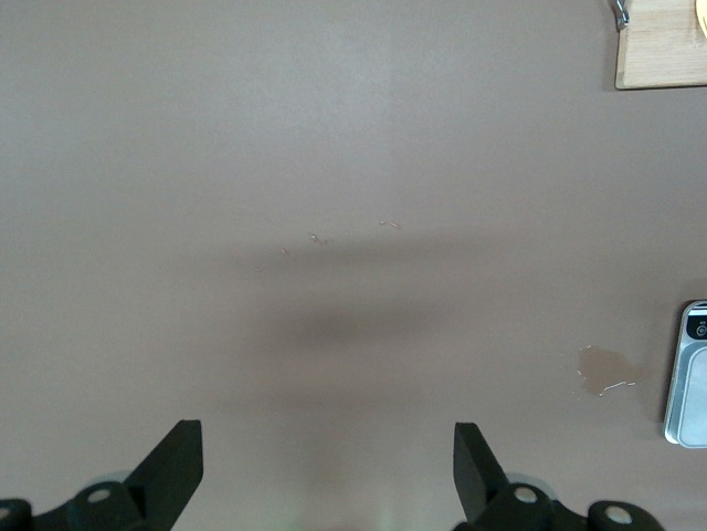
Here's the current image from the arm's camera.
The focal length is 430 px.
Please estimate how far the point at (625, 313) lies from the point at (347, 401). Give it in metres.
Somewhere around 0.380 m.
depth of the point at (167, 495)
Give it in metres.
0.124 m, roughly.
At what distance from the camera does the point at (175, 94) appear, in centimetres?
It's 47.4 cm away.
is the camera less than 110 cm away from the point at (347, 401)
Yes.
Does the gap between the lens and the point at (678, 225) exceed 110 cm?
No.
